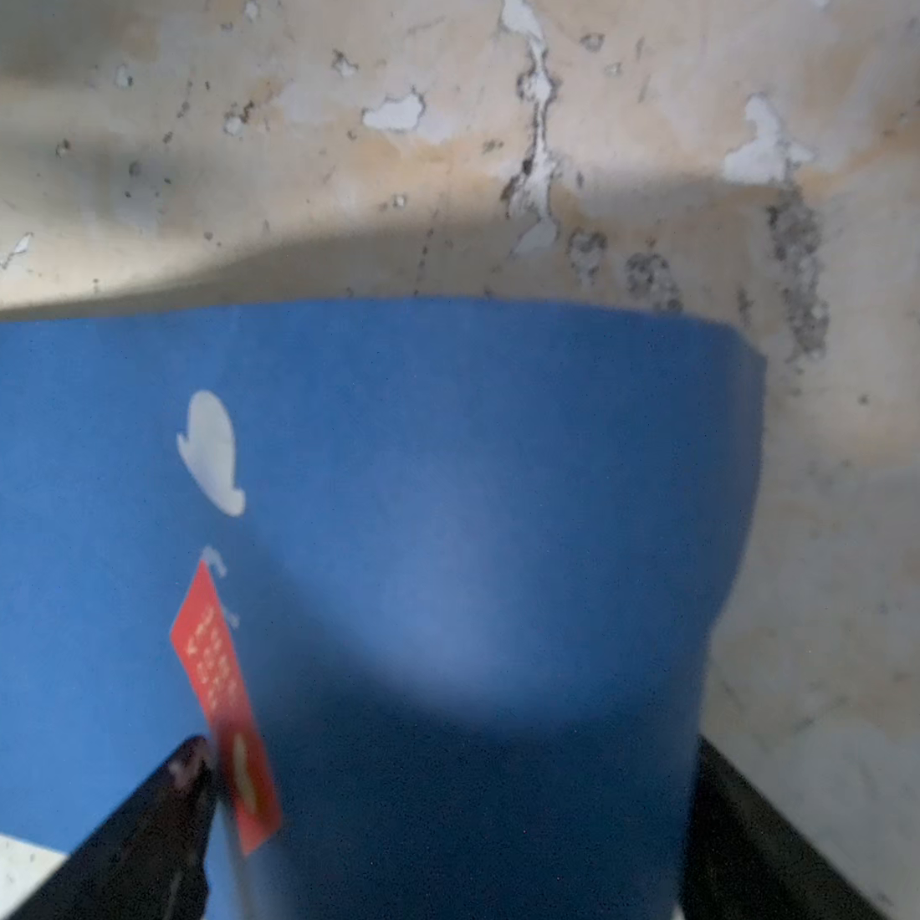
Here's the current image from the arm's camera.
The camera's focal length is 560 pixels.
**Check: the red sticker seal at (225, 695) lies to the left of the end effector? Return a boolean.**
true

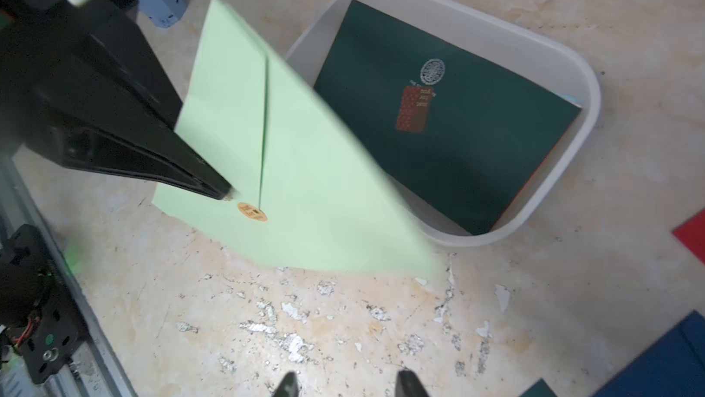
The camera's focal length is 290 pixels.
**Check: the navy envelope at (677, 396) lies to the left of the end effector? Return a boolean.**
false

